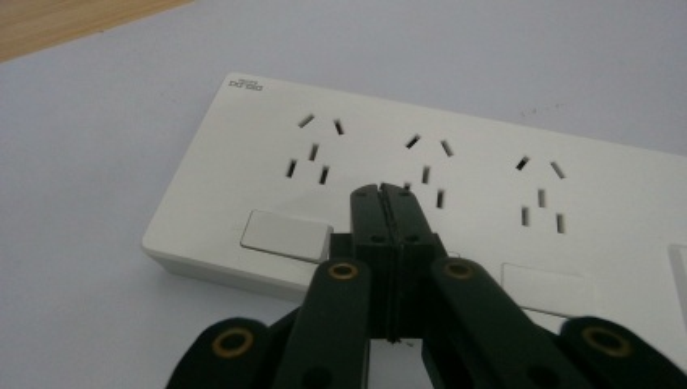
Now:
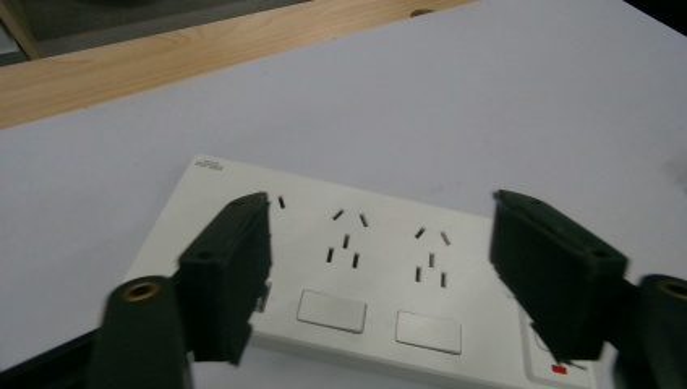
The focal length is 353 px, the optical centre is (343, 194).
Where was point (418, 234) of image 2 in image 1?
[521, 164]
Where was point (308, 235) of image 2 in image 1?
[376, 168]
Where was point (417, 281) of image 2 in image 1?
[524, 225]
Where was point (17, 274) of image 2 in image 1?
[38, 221]
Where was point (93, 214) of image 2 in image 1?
[116, 152]
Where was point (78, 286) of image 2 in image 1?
[104, 234]
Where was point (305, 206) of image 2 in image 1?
[369, 132]
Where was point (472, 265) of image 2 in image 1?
[597, 203]
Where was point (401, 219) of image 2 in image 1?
[495, 146]
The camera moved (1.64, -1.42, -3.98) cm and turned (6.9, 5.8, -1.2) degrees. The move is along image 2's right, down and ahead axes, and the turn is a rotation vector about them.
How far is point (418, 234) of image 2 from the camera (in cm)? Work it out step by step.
Match in image 1: (521, 164)
Lens distortion: small
Without the rotation = (521, 164) rotated by (-6.9, -5.8, 1.2) degrees = (478, 210)
Parallax in x = 478 - 418 = 60 px
Pixels from centre = 478 - 343 = 135 px
Depth = (focal length × move right - pixels from centre × move ahead) / parallax = (353 × 1.64 - 135 × (-3.98)) / 60 = (578.92 - (-537.3)) / 60 = 1116.22 / 60 = 18.6 cm
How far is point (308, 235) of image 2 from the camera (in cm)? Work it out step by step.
Match in image 1: (376, 168)
Lens distortion: small
Without the rotation = (376, 168) rotated by (-6.9, -5.8, 1.2) degrees = (340, 211)
Parallax in x = 340 - 308 = 32 px
Pixels from centre = 340 - 343 = -3 px
Depth = (focal length × move right - pixels from centre × move ahead) / parallax = (353 × 1.64 - (-3) × (-3.98)) / 32 = (578.92 - 11.94) / 32 = 566.98 / 32 = 17.7 cm
